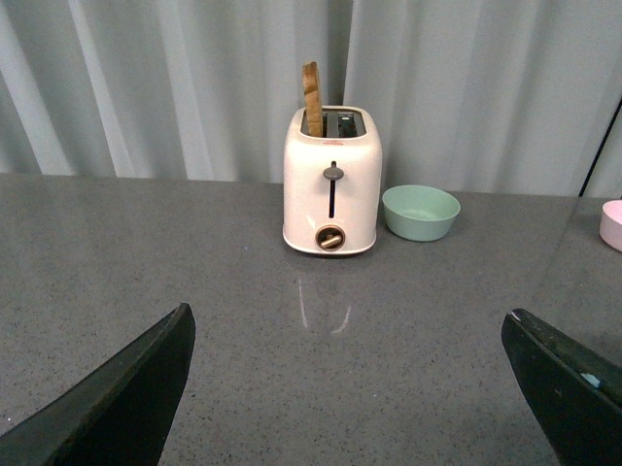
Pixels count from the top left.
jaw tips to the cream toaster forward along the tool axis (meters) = 0.358
